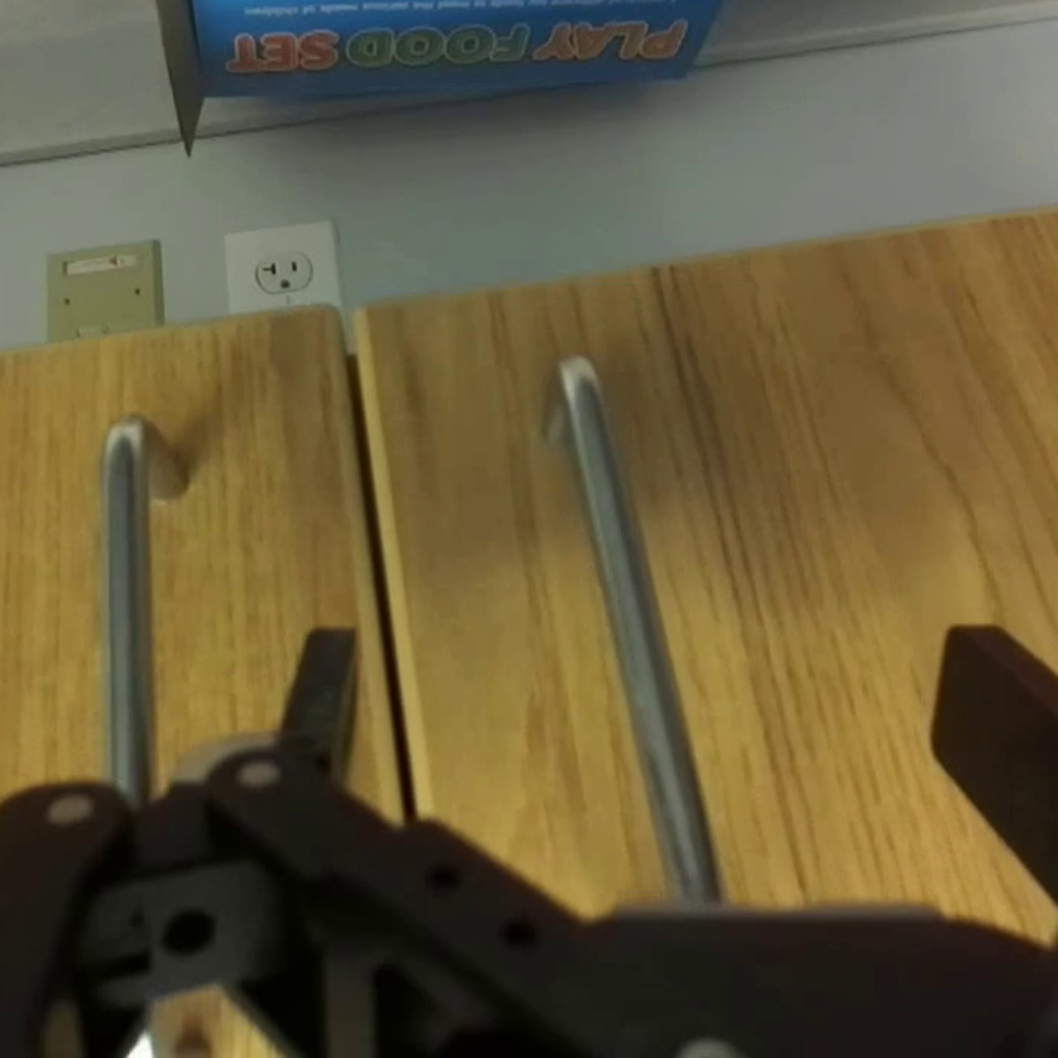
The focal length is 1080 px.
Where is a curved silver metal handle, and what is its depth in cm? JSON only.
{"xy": [581, 423], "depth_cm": 17.9}
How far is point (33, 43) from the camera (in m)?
0.721
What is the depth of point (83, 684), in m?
0.194
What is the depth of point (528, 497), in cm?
20.6
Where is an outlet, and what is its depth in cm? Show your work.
Position in the image: (281, 259)
Endpoints: (226, 271), (336, 263)
Apparent size = √((336 − 226)² + (271 − 263)²) = 110 px
Physical size ≈ 6.7 cm
Distance from the camera = focal length × physical size / apparent size = 1080 × 6.7 / 110 = 65.8 cm
